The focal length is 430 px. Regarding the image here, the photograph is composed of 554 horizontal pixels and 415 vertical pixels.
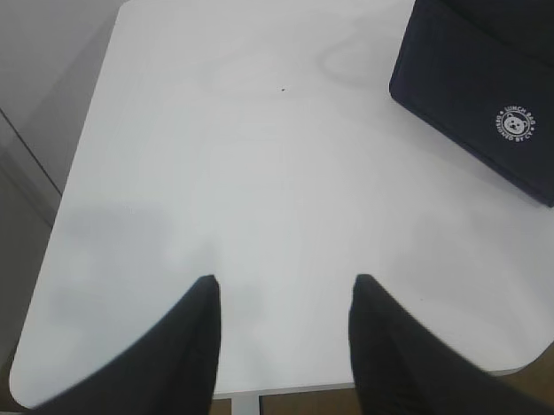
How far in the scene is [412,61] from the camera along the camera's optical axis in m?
0.41

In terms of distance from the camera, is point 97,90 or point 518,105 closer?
point 518,105

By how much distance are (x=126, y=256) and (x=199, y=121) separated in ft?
0.56

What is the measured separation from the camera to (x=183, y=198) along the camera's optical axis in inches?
15.89

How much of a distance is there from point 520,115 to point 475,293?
0.14 meters

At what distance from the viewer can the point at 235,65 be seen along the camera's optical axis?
20.57 inches

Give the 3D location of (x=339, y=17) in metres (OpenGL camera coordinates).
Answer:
(0.083, 0.251, -0.569)

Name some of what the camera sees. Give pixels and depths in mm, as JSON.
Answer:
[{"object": "bag", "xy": [489, 90], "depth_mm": 355}]

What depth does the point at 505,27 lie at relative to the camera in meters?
0.32

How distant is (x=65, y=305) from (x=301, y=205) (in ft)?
0.68

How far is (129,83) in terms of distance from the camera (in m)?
0.52

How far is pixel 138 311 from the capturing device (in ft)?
1.11

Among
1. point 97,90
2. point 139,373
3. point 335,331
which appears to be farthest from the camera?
point 97,90

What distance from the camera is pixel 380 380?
90 mm

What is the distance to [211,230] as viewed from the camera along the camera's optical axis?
1.246ft

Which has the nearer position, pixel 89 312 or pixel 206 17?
pixel 89 312

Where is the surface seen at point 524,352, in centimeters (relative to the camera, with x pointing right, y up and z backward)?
(16.6, -9.7, -30.0)

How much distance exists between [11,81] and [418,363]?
775 millimetres
